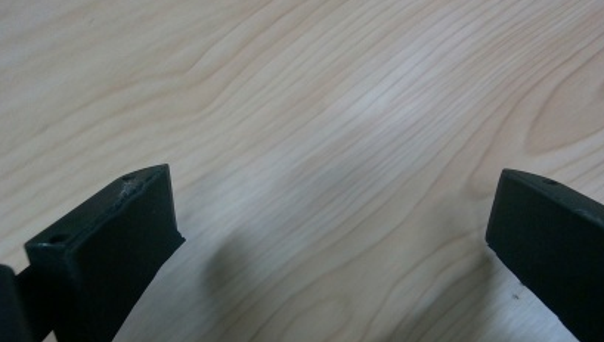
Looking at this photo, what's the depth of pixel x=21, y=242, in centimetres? 11.8
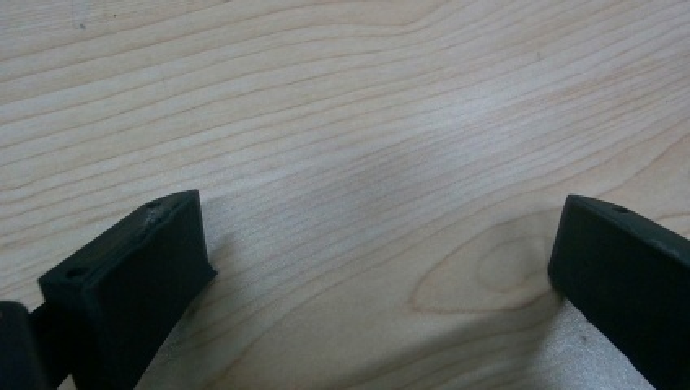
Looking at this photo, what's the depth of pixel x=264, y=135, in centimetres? 11.5
